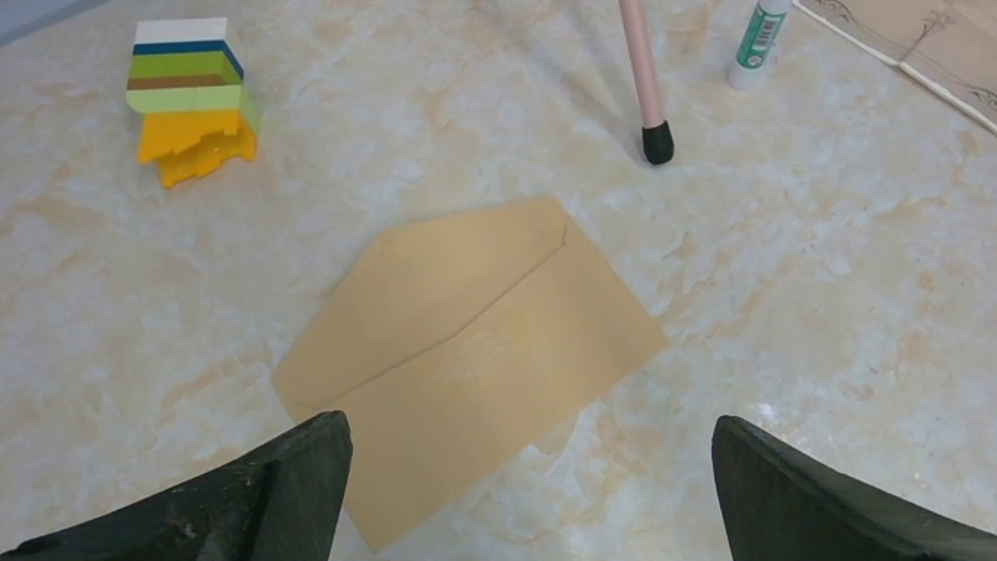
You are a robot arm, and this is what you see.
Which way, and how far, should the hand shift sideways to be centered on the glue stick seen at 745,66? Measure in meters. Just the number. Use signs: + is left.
-0.150

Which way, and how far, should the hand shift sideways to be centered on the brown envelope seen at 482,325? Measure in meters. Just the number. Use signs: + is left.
0.028

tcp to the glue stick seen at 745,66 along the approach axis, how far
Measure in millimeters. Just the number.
345

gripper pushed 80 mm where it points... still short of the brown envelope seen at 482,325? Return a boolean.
True

